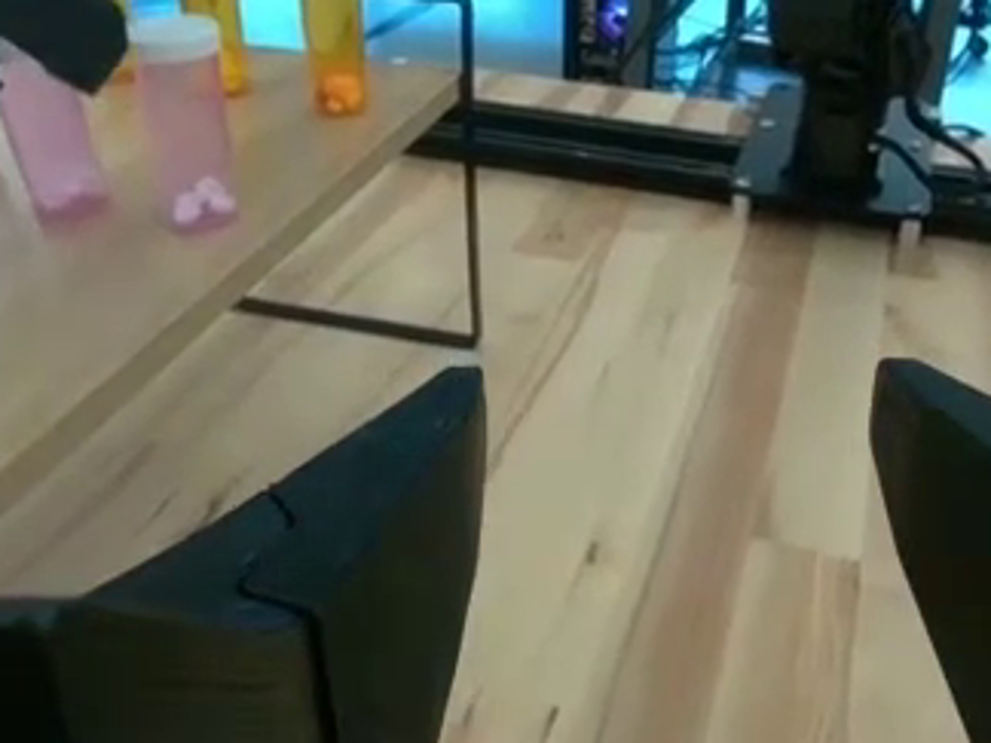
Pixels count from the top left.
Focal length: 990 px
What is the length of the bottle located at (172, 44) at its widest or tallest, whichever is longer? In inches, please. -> 2.5 in
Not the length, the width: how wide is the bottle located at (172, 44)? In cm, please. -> 2.2 cm
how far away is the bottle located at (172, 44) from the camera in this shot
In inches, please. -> 11.1 in
